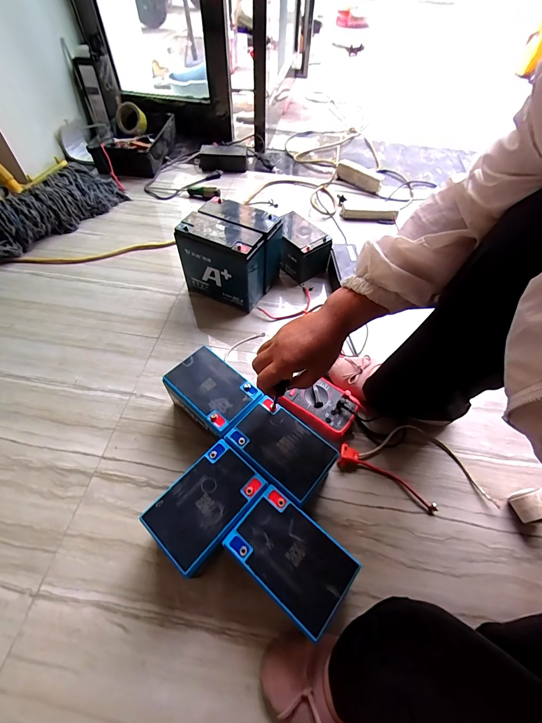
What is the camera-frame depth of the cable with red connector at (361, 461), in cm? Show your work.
Edges: (341, 445), (499, 507)
Actual size parallel to the image plane ≈ 29.8 cm
Size in the image = √((499 − 341)² + (507 − 445)²) = 170 px
Focal length ≈ 310 px
Distance from the camera = focal length × actual size ÷ size in the image = 310 × 29.8 ÷ 170 = 54.3 cm
